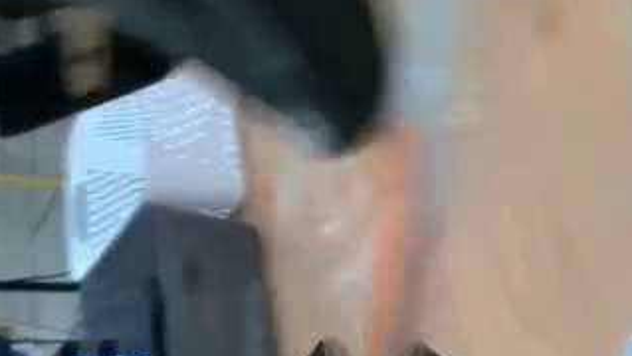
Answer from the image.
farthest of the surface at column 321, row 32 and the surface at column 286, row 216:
The surface at column 286, row 216.
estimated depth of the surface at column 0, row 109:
16 centimetres.
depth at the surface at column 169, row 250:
41 centimetres.
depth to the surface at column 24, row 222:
432 centimetres.
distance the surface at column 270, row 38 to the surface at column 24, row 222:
468 centimetres.
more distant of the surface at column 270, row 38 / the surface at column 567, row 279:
The surface at column 567, row 279.
